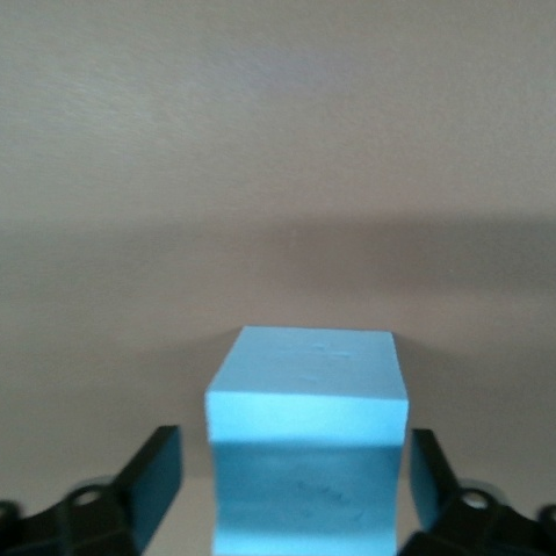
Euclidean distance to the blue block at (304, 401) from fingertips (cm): 3.8
